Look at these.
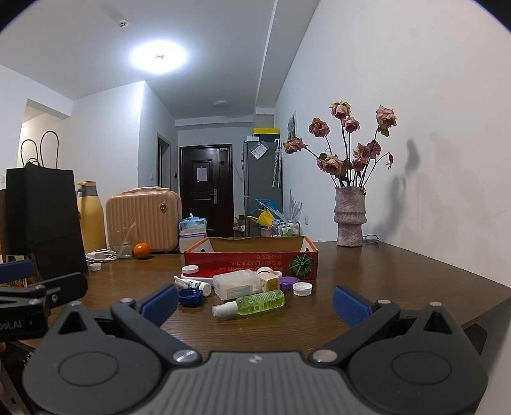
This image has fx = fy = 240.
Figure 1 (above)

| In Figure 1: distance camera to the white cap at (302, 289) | 45.8 cm |
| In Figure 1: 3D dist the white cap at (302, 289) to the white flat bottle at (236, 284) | 13.1 cm |
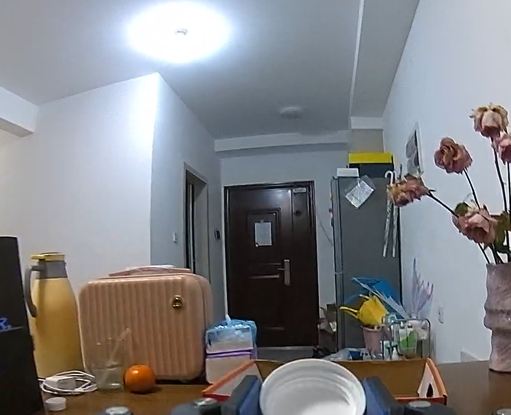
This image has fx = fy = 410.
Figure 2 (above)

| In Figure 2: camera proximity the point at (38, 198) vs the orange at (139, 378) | The orange at (139, 378) |
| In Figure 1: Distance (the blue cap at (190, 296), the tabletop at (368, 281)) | 40.0 cm |
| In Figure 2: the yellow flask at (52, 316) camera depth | 87.2 cm |
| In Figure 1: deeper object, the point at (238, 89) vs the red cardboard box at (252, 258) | The point at (238, 89) |
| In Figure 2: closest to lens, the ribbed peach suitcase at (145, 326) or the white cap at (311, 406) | The white cap |
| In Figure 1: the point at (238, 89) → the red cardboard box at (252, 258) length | 360.0 cm |
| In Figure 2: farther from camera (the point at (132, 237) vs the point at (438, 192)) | The point at (132, 237) |
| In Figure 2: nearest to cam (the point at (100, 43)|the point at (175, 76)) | The point at (100, 43) |
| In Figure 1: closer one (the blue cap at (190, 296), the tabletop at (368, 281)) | The blue cap |
